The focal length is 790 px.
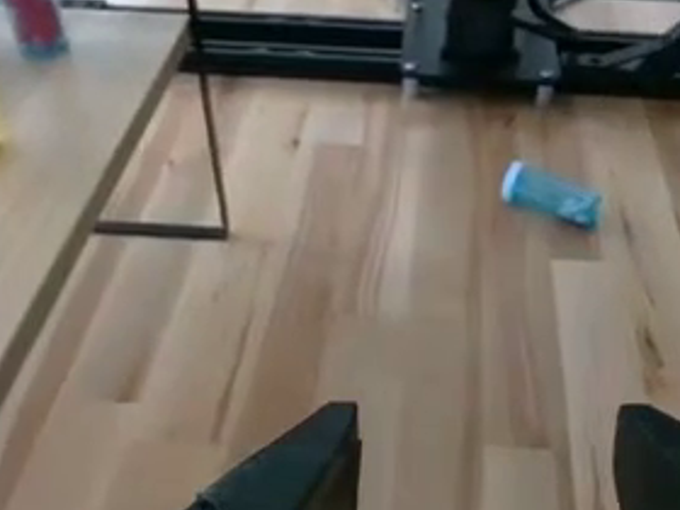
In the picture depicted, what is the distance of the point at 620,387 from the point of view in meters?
0.407

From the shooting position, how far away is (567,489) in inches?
14.31

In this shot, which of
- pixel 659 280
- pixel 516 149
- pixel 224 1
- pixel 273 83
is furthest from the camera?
pixel 224 1

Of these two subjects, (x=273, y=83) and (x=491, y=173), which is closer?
(x=491, y=173)

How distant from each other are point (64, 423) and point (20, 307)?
0.531 ft

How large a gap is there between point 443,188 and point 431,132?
7.0cm

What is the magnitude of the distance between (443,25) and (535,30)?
8.2 cm

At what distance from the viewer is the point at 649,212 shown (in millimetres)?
515

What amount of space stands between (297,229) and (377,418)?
0.521 ft

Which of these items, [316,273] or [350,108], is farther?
[350,108]

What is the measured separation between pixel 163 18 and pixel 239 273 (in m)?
0.151

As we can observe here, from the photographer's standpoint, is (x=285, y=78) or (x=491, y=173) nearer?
(x=491, y=173)

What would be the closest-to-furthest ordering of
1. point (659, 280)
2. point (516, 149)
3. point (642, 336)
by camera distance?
point (642, 336) → point (659, 280) → point (516, 149)

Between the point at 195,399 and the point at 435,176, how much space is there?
237mm

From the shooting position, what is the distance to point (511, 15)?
608 mm

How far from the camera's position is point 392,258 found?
1.612 ft

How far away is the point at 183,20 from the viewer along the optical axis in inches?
16.30

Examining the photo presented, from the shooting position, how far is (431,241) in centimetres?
50.2

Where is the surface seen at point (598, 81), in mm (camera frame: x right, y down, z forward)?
(208, -139, 620)

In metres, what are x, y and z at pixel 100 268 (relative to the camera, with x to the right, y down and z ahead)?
(-0.143, 0.009, 0.496)

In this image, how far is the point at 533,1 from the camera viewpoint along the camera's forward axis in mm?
617

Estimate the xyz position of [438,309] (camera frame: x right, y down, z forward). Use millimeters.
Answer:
(58, 32, 457)

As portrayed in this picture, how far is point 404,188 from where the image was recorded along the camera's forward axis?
0.545 m
